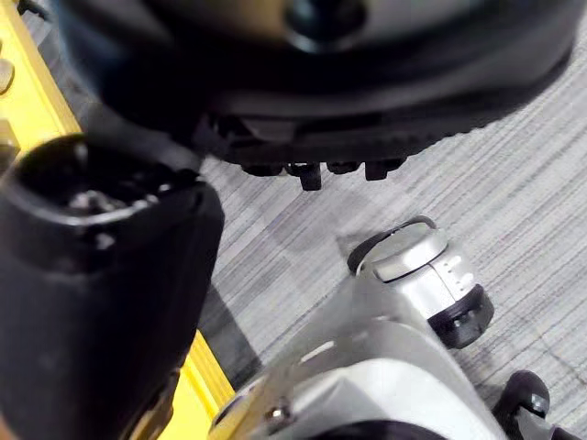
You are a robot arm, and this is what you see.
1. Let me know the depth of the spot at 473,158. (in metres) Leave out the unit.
0.556
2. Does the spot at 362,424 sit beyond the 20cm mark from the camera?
No.
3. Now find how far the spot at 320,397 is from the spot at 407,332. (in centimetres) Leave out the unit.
7.1
